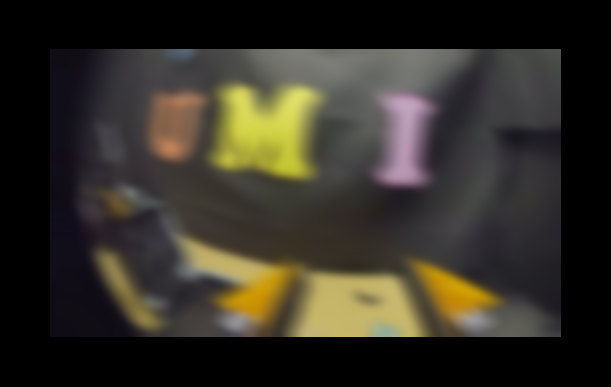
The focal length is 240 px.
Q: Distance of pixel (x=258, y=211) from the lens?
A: About 83.2cm.
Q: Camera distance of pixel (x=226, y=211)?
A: About 86.2cm.
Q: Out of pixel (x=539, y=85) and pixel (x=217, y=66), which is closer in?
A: Pixel (x=539, y=85).
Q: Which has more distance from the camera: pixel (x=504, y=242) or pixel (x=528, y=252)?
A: Pixel (x=504, y=242).
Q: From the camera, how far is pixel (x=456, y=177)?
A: About 67.9cm.
